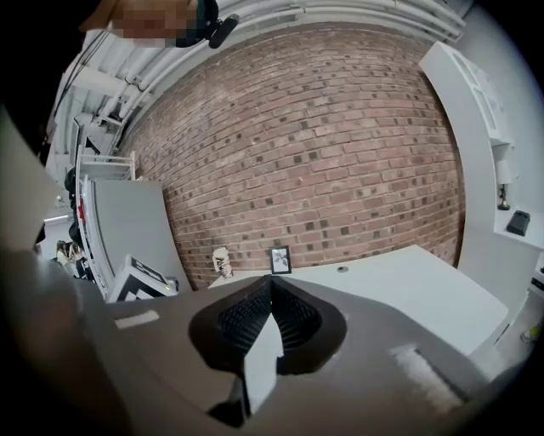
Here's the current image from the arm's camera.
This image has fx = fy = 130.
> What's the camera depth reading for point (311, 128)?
56.5 cm
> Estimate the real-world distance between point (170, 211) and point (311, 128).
113.8 cm
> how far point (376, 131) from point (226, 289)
84.5 cm
